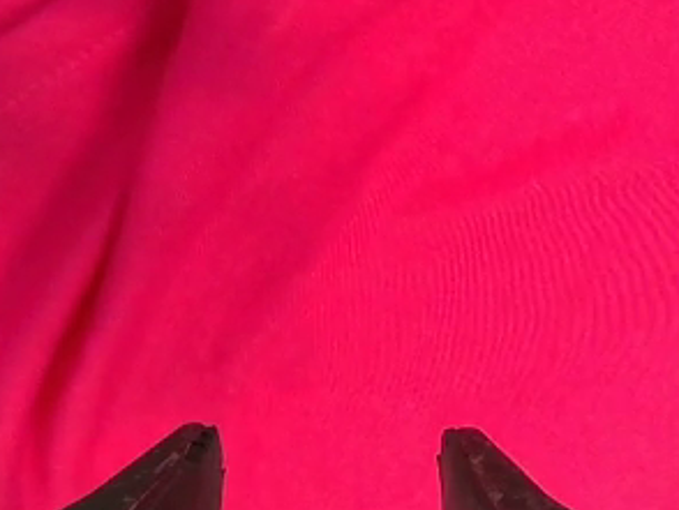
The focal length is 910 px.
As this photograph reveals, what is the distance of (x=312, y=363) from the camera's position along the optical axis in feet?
0.830

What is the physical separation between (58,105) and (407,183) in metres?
0.087

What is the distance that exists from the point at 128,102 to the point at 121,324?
0.172ft

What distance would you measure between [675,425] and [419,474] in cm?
9.7

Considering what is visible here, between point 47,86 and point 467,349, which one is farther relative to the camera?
point 467,349

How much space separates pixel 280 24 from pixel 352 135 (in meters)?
0.039

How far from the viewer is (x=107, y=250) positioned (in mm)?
211

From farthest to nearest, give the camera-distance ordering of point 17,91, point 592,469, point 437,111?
1. point 592,469
2. point 437,111
3. point 17,91

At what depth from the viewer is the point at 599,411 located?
29.5cm

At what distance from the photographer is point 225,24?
0.630 ft

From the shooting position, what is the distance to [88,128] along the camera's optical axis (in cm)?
20.5

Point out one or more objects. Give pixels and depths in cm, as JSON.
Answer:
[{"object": "shirt", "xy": [543, 121], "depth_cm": 24.2}]

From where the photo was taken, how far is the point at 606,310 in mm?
276

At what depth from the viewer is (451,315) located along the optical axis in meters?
0.260

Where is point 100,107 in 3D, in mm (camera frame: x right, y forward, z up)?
(-53, 204, 32)

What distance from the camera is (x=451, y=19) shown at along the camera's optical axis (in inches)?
8.70

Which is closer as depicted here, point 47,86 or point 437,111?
point 47,86

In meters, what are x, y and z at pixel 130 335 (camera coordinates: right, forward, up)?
(-0.052, 0.226, -0.020)
